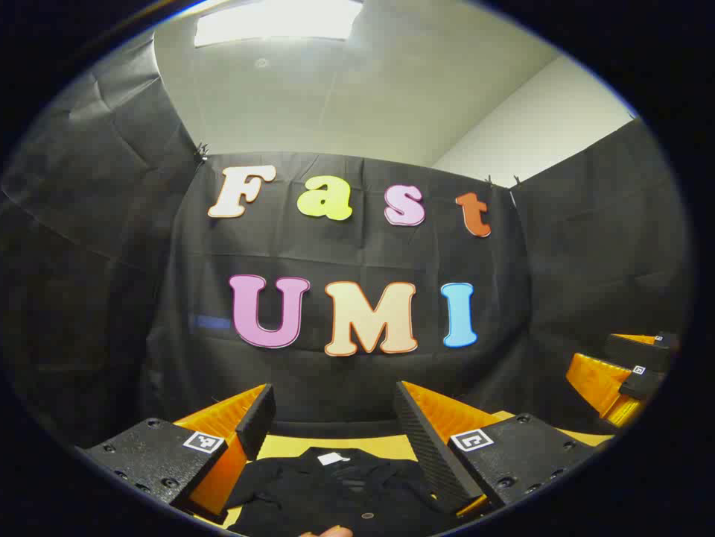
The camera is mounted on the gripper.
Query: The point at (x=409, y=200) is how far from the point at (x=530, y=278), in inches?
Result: approx. 27.5 inches
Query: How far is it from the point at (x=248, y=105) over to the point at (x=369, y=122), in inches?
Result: approx. 46.3 inches
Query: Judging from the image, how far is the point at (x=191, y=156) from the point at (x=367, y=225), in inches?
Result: approx. 38.1 inches
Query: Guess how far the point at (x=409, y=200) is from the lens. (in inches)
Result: approx. 39.3 inches
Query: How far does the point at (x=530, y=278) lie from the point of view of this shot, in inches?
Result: approx. 34.3 inches
